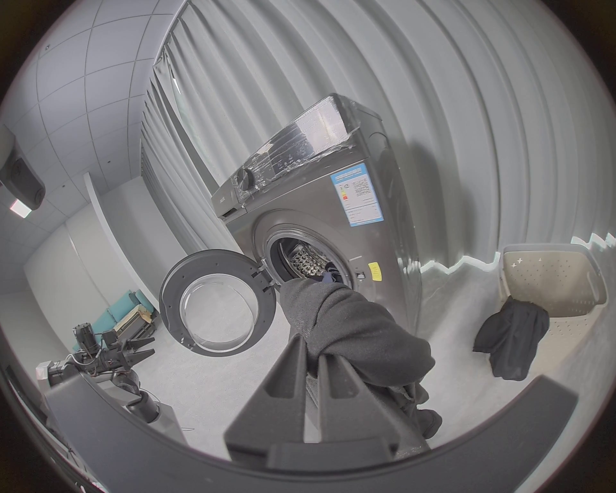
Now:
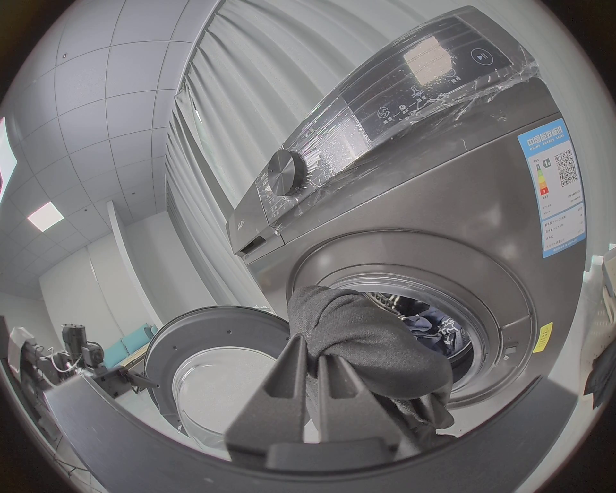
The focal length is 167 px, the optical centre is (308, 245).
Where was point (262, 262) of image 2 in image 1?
[236, 223]
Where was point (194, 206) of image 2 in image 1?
[172, 172]
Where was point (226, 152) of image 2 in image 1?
[204, 125]
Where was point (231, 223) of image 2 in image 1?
[215, 197]
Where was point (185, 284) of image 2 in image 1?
[164, 248]
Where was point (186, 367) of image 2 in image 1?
[190, 289]
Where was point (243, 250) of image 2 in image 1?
[223, 215]
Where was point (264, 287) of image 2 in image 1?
[237, 238]
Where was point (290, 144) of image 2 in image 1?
[247, 165]
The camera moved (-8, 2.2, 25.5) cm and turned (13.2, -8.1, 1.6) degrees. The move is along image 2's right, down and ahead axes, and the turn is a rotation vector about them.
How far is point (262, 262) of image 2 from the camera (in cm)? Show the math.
Same point in image 1: (236, 223)
Lens distortion: small
Corrected for the turn = (236, 223) rotated by (-13.2, 8.1, -1.6) degrees = (263, 263)
Disparity in x = 263 − 262 = 1 px, too small to triangulate
Depth ≈ 36.3 cm
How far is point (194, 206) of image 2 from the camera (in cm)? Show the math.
Same point in image 1: (172, 172)
Lens distortion: too large to triangulate
Depth ≈ 191.5 cm
